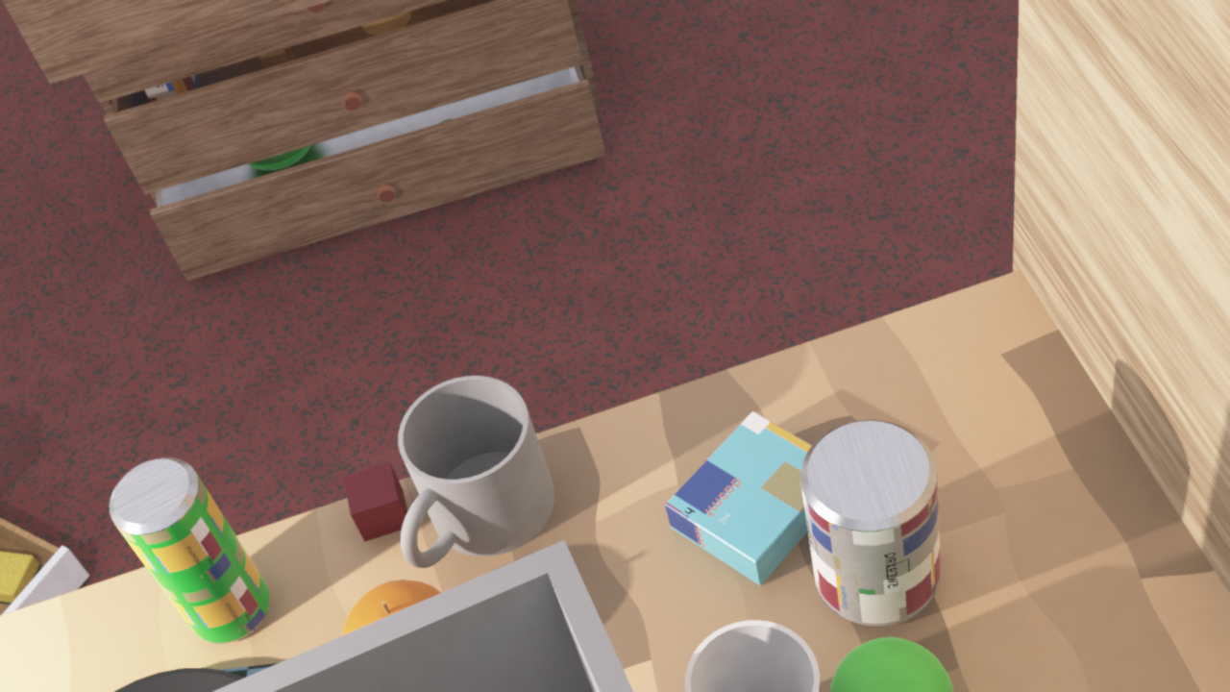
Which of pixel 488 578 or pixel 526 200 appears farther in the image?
pixel 526 200

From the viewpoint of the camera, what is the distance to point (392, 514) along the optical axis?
1042mm

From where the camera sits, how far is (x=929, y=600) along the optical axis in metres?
0.951

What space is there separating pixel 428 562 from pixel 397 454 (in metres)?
1.243

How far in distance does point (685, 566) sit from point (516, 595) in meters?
0.263

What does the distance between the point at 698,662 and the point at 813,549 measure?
4.13 inches

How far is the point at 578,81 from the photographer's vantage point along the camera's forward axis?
2484 mm

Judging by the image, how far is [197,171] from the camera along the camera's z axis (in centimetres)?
237.9

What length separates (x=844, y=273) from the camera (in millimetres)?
2298

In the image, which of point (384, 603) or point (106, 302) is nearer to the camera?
point (384, 603)

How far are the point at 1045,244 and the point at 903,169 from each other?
138.8 centimetres

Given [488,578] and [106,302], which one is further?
[106,302]

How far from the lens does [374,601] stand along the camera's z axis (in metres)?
0.946

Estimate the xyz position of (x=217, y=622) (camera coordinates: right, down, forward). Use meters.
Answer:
(-0.243, 0.169, 1.000)

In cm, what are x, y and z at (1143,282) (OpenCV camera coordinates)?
(29.1, -3.5, 90.1)

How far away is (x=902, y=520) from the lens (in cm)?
87.2

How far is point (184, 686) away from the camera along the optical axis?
0.985 meters
